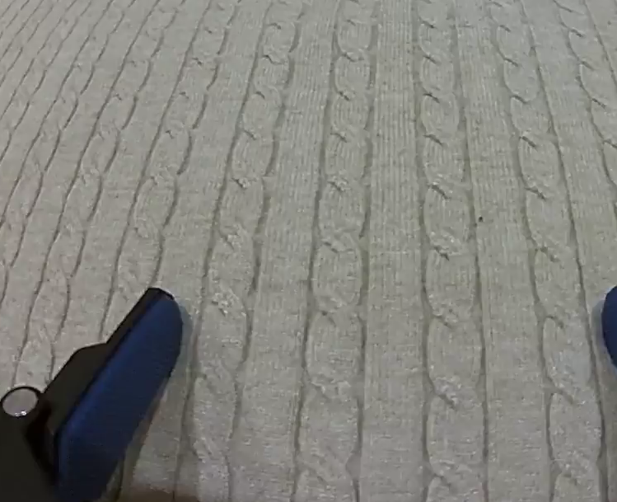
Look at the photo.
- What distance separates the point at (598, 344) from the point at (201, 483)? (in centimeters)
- Roughly 9.7 cm
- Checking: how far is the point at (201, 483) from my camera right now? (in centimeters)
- Roughly 10.7 cm
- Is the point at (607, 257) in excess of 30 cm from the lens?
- No
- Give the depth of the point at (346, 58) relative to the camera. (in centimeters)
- Roughly 16.7 cm
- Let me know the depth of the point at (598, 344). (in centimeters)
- Roughly 10.5 cm
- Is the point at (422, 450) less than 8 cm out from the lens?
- No
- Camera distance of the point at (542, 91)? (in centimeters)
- Roughly 14.6 cm
